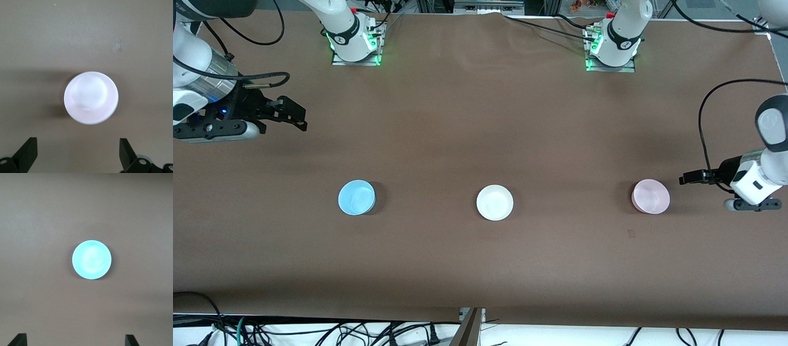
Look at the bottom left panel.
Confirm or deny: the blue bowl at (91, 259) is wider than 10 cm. Yep
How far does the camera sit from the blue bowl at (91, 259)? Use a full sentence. In camera coordinates, the blue bowl at (91, 259) has a depth of 55.3 cm.
